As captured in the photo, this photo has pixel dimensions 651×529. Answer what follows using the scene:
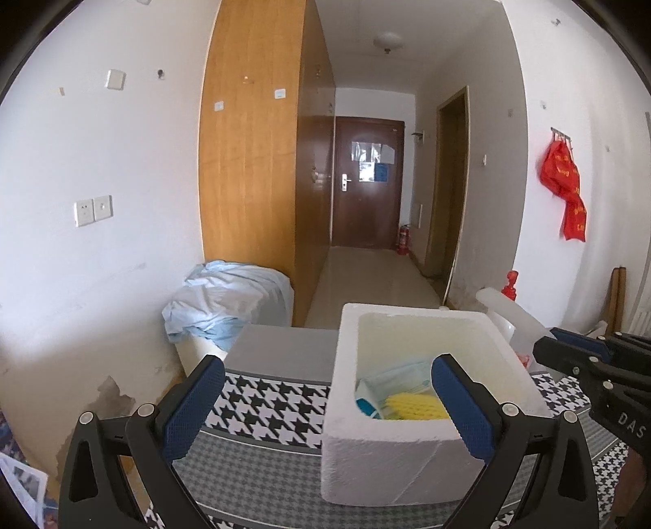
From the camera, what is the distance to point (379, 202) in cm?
358.3

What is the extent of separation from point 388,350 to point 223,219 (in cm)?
132.1

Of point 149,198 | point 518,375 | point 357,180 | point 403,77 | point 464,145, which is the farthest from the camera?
point 357,180

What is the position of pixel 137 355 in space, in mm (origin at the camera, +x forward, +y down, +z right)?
(850, 321, -848)

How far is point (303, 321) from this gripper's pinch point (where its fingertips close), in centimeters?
172.2

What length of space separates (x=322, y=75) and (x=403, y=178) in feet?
7.014

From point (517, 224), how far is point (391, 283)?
5.400ft

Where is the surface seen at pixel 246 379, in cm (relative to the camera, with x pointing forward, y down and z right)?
(37.5, 15.8, -13.2)

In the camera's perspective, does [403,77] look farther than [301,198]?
Yes

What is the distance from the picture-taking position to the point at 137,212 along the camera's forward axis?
0.810 metres

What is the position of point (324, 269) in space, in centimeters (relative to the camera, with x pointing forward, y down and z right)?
(294.3, -16.0, -3.0)

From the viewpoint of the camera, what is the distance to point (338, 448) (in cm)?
13.4

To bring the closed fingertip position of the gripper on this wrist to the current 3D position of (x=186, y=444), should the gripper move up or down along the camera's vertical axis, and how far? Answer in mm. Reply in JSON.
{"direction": "down", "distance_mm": 22}

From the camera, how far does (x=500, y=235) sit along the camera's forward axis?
1.297m

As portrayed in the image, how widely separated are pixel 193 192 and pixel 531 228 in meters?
1.945

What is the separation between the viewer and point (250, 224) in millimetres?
1327

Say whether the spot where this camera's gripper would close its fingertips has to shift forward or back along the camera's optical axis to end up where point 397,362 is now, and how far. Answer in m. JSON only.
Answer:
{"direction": "forward", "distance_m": 0.154}

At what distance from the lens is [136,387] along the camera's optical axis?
2.676 ft

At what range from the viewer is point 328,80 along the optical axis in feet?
6.730

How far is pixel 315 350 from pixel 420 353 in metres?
0.227

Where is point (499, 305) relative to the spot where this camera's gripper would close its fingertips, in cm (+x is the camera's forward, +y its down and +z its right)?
(3.1, -1.8, 13.4)

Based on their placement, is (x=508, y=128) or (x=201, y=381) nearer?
(x=201, y=381)

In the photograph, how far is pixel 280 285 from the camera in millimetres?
1311

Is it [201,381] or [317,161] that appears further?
[317,161]

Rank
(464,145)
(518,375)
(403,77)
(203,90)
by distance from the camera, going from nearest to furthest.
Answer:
(518,375) < (203,90) < (464,145) < (403,77)

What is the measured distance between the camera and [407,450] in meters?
0.127

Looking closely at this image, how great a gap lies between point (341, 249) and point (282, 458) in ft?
11.694
